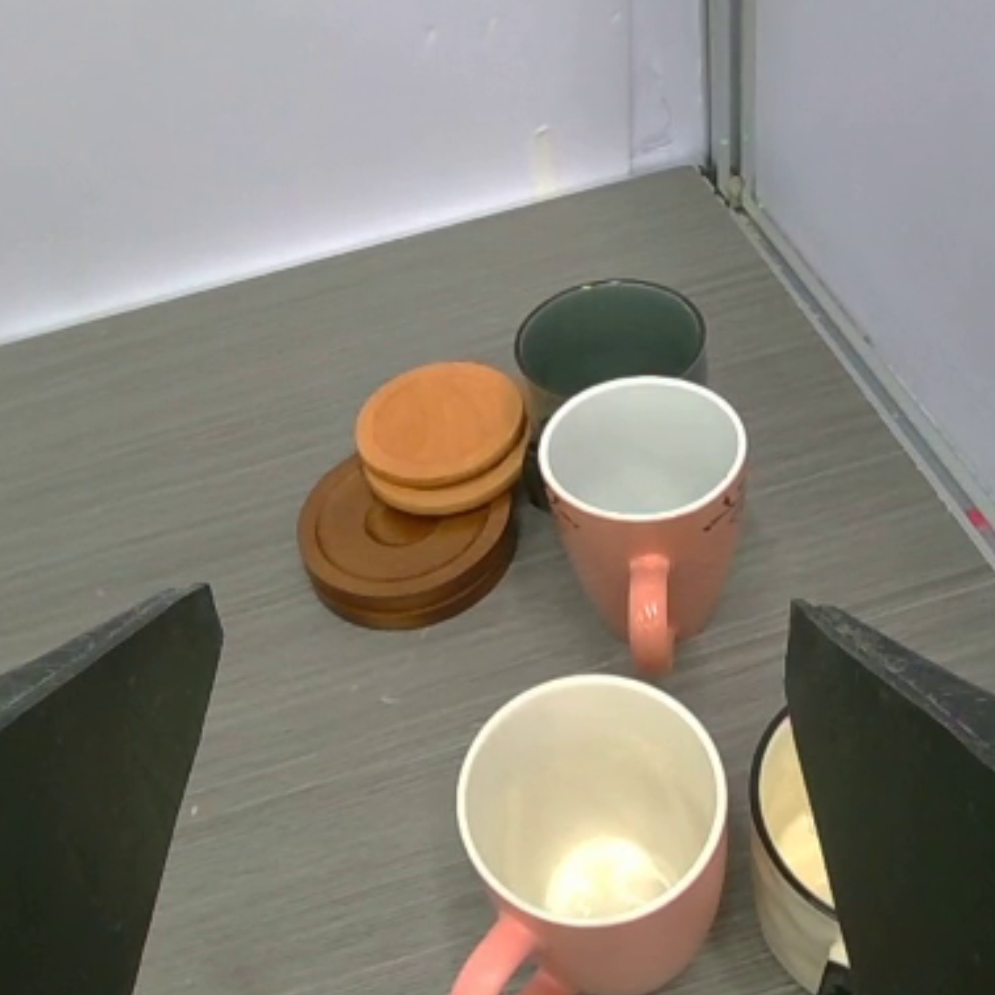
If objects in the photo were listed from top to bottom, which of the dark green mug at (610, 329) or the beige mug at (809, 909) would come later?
the beige mug

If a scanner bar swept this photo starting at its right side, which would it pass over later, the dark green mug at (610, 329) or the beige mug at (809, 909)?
the dark green mug

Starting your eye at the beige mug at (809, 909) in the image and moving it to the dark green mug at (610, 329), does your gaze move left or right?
left

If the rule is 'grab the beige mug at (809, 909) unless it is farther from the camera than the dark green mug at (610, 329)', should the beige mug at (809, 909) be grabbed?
yes

